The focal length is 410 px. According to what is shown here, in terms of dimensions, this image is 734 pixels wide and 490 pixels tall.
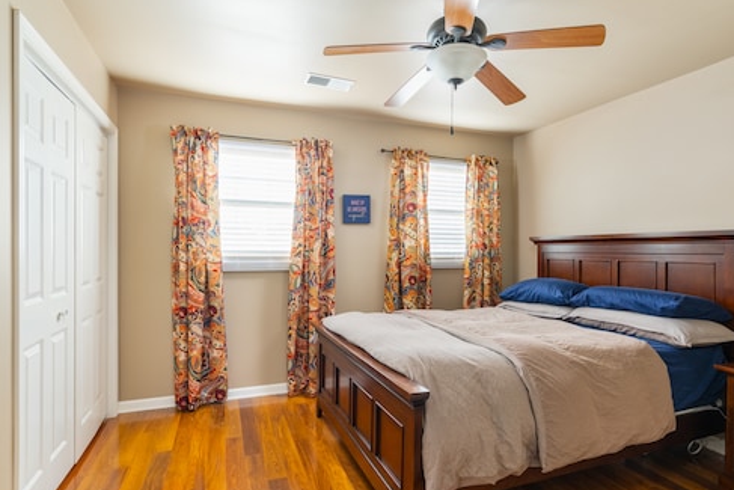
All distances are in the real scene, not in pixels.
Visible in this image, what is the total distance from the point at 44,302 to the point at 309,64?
82.9 inches

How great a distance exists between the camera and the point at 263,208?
3.80 m

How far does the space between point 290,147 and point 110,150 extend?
4.55 feet

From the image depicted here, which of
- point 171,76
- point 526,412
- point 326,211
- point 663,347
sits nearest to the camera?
point 526,412

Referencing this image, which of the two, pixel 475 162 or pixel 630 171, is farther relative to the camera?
pixel 475 162

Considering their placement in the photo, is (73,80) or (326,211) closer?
(73,80)

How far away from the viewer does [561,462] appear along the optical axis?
1.86 m

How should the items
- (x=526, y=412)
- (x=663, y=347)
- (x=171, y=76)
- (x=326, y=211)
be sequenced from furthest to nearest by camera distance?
(x=326, y=211), (x=171, y=76), (x=663, y=347), (x=526, y=412)

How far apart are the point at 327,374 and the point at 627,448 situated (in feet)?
6.30

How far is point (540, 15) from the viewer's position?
7.36 feet

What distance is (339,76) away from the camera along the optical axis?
3085 millimetres

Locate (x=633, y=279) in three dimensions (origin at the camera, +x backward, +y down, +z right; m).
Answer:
(-3.15, 0.27, 2.09)

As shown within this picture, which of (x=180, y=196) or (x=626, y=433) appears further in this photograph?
(x=180, y=196)

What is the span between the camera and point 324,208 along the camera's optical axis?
383cm

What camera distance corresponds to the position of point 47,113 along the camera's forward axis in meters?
2.16

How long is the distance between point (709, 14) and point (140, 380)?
4.55m

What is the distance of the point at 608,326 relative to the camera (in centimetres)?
273

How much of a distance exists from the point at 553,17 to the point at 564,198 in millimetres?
2143

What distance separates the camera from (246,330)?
3.71m

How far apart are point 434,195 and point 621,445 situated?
2.86 metres

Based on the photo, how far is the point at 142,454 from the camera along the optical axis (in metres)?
2.69

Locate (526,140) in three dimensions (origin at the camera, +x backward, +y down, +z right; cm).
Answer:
(-450, -113, 176)

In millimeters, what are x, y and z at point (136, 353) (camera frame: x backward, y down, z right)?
(-3438, 889, -1868)
